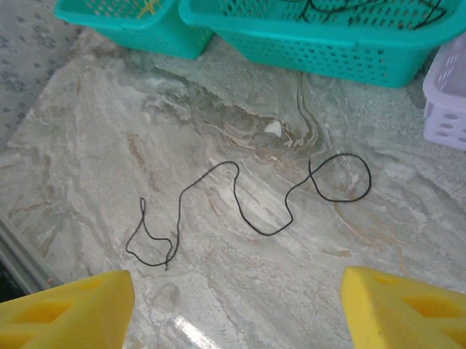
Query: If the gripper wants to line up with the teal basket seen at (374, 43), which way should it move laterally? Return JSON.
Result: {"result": "right"}
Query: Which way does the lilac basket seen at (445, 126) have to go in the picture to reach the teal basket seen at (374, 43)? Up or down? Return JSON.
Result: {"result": "up"}
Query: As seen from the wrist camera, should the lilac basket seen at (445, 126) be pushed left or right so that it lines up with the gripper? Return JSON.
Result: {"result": "left"}
